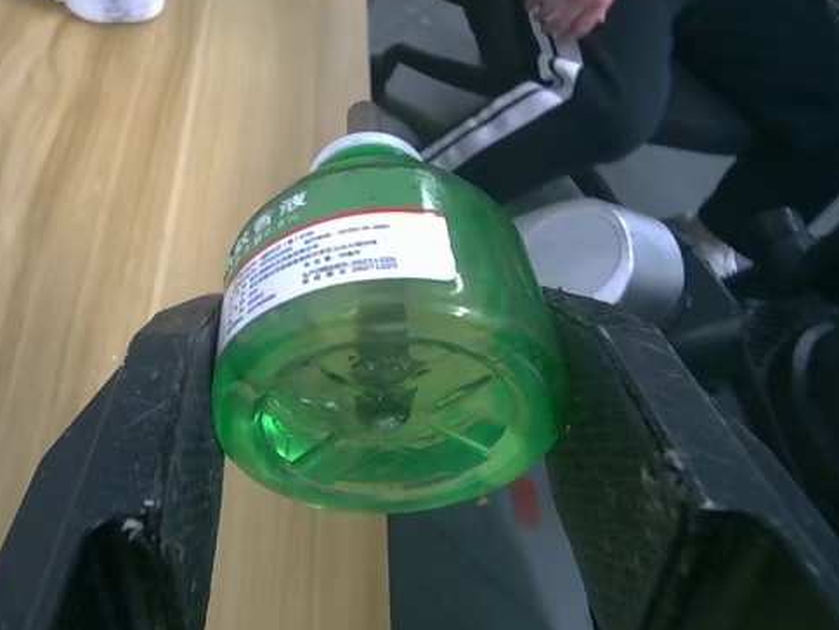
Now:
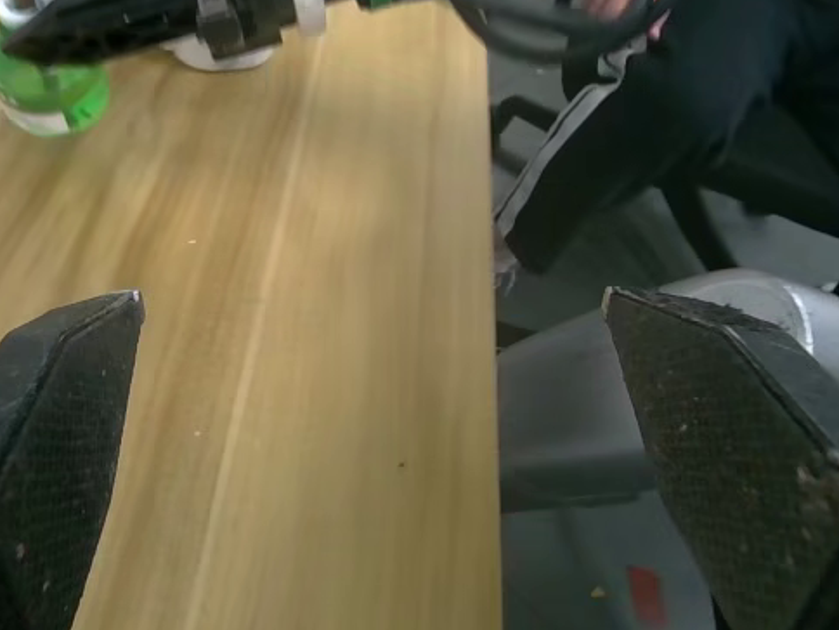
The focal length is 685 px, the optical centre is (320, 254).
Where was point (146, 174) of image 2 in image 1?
[48, 123]
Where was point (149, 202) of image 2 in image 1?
[53, 149]
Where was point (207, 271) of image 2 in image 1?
[113, 212]
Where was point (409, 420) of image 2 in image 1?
hidden
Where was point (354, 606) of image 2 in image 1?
[262, 492]
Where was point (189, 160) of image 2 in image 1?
[89, 109]
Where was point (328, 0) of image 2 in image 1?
moved
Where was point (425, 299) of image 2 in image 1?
hidden
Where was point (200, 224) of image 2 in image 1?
[104, 169]
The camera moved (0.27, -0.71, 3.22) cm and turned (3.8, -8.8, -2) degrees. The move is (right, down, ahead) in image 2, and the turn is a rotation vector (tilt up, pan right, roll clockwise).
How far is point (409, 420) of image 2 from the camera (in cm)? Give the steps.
In image 1: hidden, so can't triangulate
Depth ≈ 26.0 cm
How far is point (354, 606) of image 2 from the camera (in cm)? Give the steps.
In image 1: (262, 492)
Lens distortion: small
With the camera's turn undone = (262, 492) rotated by (-3.8, 8.8, 2) degrees = (358, 543)
Disparity in y = 543 - 606 = -63 px
Pixels from centre = 543 - 254 = 289 px
Depth = (focal length × move down - pixels from centre × move ahead) / disparity = (685 × (-0.71) - 289 × 3.22) / (-63) = (-486.35 - 930.58) / (-63) = -1416.93 / (-63) = 22.5 cm
